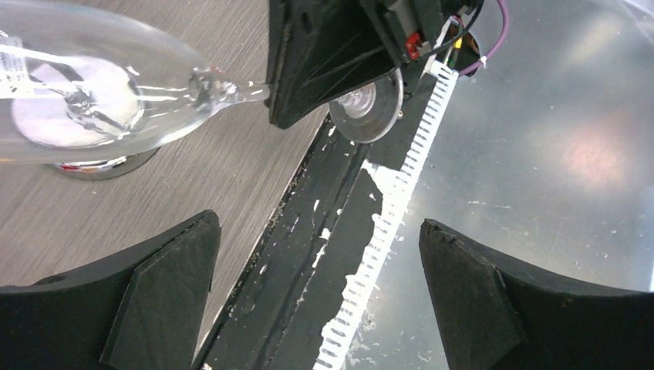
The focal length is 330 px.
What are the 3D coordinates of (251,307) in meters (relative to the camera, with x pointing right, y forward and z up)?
(-0.079, 0.345, -0.127)

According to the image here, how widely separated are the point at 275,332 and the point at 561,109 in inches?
19.01

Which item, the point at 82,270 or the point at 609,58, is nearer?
the point at 82,270

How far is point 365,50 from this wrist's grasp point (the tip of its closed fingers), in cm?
9.3

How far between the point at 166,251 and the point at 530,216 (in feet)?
1.455

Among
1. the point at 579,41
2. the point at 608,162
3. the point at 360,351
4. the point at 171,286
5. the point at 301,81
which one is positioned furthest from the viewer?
the point at 579,41

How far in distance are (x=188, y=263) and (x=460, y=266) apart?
0.092 meters

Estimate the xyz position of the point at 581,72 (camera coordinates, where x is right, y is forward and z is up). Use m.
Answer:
(0.380, 0.492, 0.170)

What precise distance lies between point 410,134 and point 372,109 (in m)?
0.206

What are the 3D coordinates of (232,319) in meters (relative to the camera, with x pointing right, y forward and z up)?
(-0.097, 0.339, -0.137)

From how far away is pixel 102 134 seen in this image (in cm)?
12.6

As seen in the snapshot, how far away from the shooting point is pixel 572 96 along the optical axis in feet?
1.568

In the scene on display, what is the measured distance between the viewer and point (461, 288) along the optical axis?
10.6cm

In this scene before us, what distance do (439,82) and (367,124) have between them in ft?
0.873

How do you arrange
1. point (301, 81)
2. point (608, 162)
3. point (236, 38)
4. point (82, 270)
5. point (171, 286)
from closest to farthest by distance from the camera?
point (82, 270)
point (171, 286)
point (301, 81)
point (236, 38)
point (608, 162)

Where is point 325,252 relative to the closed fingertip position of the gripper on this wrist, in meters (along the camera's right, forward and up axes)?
(0.001, 0.219, -0.055)

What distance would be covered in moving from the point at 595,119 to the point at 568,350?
0.551 meters

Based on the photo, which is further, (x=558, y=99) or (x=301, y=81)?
(x=558, y=99)

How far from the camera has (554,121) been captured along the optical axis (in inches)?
18.19

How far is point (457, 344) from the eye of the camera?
4.30 inches

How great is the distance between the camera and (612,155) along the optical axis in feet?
1.524

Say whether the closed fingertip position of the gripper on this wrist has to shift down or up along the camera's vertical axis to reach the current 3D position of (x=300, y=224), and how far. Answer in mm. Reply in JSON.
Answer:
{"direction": "down", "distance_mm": 25}

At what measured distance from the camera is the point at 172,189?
36.0cm

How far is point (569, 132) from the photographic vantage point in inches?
18.19

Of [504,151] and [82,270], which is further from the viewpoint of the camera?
[504,151]

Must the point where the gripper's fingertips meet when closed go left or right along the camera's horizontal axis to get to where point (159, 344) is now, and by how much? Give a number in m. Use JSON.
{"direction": "left", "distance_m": 0.046}

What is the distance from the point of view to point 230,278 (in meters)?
0.349
